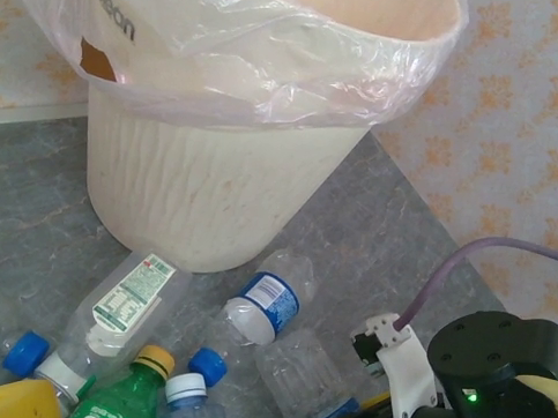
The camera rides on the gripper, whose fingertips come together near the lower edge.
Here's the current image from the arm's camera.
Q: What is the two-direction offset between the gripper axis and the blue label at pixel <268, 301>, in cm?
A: Left by 0.8 cm, down by 16.6 cm
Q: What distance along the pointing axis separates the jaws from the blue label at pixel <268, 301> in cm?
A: Roughly 27.8 cm
